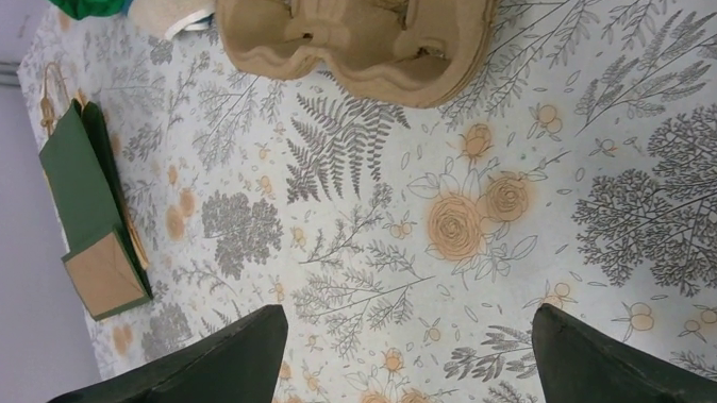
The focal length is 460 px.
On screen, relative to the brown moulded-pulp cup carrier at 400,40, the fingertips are lower.
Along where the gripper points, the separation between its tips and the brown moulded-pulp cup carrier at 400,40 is 19.8cm.
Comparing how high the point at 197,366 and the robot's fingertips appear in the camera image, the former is lower.
